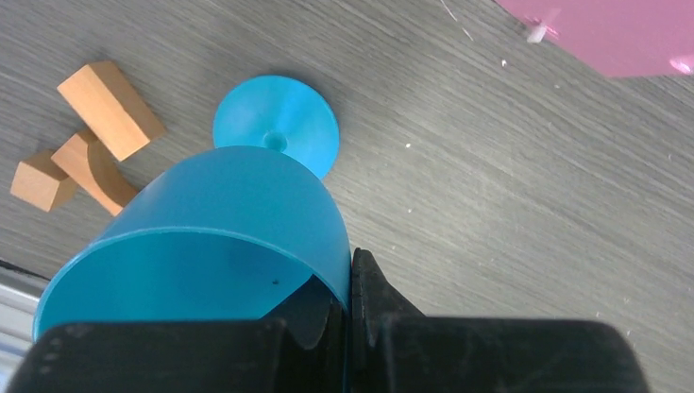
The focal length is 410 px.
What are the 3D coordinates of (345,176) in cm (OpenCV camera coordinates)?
(-0.1, -1.3, 26.8)

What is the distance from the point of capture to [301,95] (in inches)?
9.31

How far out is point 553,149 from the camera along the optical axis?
258mm

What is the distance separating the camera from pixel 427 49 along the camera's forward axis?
0.236 m

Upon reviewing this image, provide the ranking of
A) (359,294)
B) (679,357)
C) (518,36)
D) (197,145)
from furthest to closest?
(679,357), (197,145), (518,36), (359,294)

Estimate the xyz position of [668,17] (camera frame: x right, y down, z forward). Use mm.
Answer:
(118, -65, 147)

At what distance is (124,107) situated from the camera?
0.230m

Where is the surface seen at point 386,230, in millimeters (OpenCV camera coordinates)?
(28, 23, 282)

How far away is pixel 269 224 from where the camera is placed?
9.8cm

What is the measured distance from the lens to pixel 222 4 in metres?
0.230

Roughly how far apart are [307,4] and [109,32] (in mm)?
115

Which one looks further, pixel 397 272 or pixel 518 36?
pixel 397 272

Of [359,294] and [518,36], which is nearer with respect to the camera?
[359,294]

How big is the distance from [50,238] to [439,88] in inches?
11.29

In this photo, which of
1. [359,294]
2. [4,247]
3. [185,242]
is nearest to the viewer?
[359,294]

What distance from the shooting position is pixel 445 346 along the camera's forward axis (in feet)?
0.108

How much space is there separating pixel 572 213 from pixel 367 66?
17.1 cm

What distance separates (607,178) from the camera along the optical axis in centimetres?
26.4

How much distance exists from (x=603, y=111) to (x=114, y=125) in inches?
11.41

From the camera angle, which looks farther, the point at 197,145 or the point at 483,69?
the point at 197,145

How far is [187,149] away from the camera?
0.864 feet

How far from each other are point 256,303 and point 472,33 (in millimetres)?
188
